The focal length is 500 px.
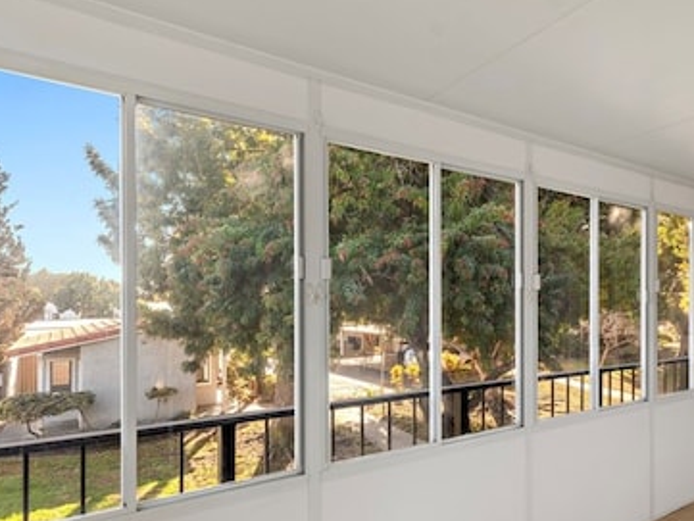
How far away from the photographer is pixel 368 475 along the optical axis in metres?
1.98

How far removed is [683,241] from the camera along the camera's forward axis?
11.3 feet

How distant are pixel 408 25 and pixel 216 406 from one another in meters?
1.46

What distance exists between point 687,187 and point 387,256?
2.70 metres

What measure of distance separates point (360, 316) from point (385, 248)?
33 cm

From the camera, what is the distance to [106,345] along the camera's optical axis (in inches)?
65.4

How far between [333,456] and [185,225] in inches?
41.0

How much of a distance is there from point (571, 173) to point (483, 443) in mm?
1623

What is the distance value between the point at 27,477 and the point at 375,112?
5.83 ft

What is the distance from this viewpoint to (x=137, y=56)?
5.69ft

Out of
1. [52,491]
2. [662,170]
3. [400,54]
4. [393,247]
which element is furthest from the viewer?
[662,170]

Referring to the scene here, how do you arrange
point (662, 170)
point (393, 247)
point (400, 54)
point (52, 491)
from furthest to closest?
point (662, 170) > point (393, 247) > point (400, 54) > point (52, 491)

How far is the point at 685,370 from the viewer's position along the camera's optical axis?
11.0 ft

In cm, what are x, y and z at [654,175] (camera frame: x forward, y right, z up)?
(323, 212, 57)

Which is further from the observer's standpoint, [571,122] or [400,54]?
[571,122]

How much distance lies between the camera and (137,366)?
1686 millimetres

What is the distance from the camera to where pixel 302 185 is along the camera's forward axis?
6.54 ft

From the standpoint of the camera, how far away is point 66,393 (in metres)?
1.61

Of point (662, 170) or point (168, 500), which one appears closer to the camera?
point (168, 500)

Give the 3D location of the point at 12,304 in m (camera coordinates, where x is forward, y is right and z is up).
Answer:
(1.56, -0.95, -0.14)

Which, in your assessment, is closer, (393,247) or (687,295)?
(393,247)

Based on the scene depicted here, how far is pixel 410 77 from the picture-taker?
205 cm

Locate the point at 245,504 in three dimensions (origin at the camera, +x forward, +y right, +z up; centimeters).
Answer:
(174, -35, -87)
